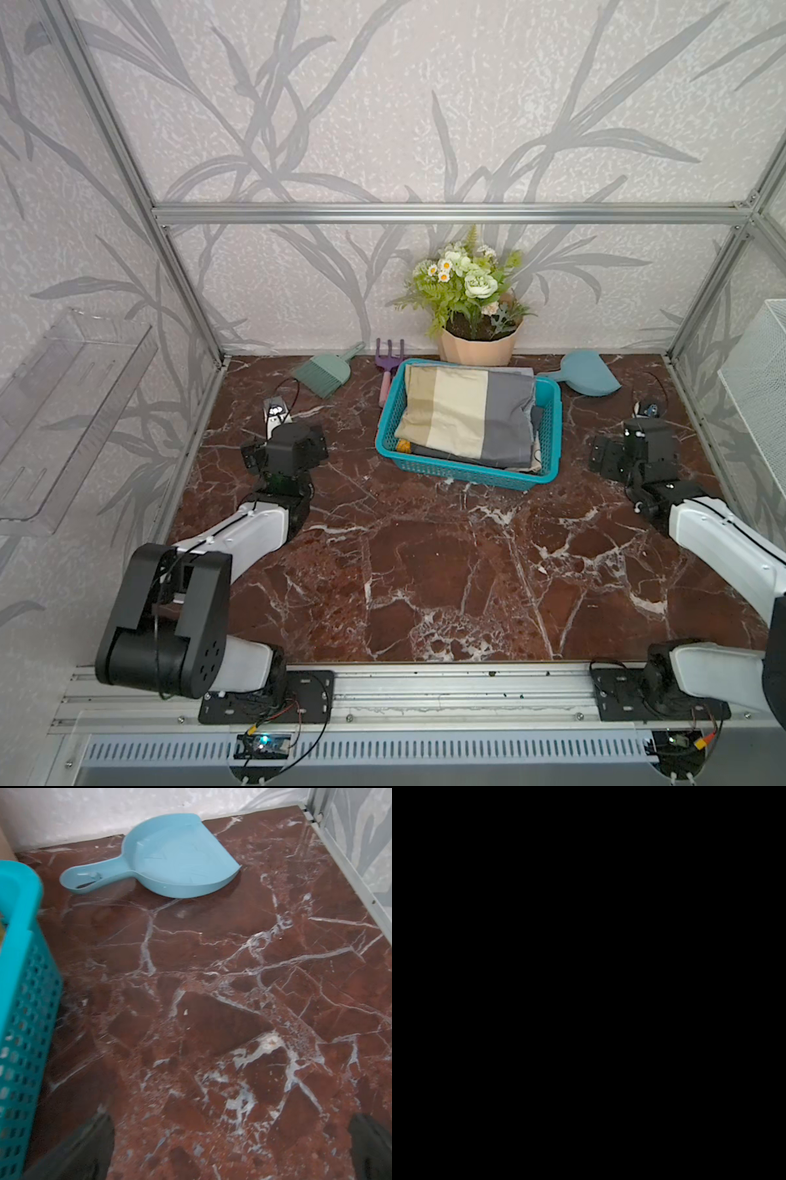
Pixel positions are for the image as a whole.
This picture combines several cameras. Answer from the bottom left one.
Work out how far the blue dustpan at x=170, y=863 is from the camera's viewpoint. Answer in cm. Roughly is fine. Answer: 34 cm or so.
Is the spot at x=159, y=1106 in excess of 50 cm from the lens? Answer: No.
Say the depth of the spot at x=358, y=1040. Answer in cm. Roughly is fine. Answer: Maybe 22 cm.
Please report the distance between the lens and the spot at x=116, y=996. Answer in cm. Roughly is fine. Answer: 27 cm.
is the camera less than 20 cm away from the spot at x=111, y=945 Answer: No.
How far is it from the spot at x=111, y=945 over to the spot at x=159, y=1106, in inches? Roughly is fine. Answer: Roughly 7 in.
